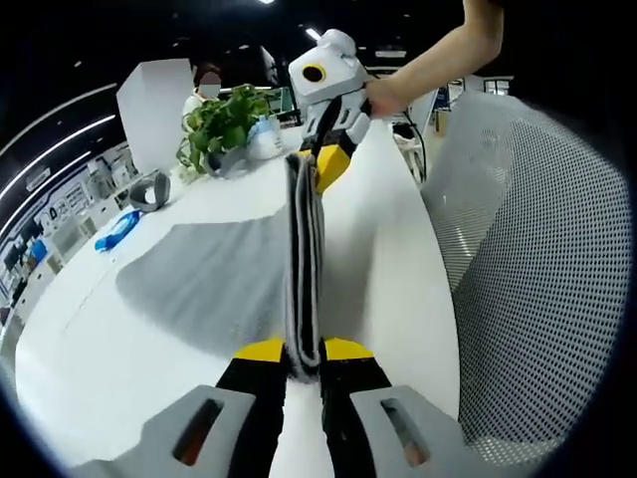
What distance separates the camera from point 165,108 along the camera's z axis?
2.120 metres

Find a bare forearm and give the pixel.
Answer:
(438, 55)

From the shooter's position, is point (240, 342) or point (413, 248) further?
point (413, 248)

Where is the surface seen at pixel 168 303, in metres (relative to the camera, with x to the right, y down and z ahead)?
(-0.165, 0.070, 0.195)

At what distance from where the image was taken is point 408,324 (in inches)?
5.68

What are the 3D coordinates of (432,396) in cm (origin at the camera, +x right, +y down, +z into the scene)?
(7.9, 10.2, 9.3)

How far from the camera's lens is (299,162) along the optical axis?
0.169 m

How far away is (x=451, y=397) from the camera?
8.7 cm

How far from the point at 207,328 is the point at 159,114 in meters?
3.488

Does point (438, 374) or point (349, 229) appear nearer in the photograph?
point (438, 374)

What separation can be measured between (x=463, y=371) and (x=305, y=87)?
317 mm

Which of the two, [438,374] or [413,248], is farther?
[413,248]

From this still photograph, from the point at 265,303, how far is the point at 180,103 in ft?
12.323

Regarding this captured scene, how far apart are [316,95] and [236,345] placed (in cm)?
27.5

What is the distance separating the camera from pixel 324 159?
187 mm

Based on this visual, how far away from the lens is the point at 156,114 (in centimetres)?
202.5

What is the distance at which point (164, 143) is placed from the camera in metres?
2.295

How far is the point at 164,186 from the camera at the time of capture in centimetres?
49.8
